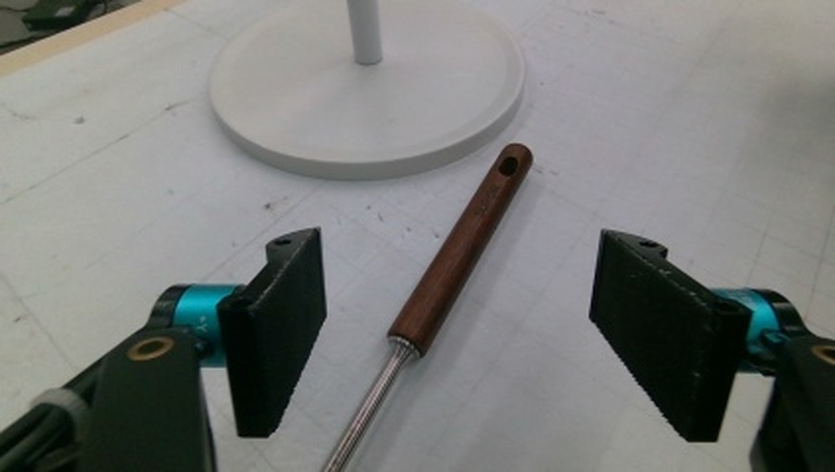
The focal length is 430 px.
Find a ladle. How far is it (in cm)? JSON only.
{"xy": [448, 270], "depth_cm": 18.3}
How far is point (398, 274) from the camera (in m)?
0.199
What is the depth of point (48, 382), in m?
0.169
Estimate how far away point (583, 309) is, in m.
0.187
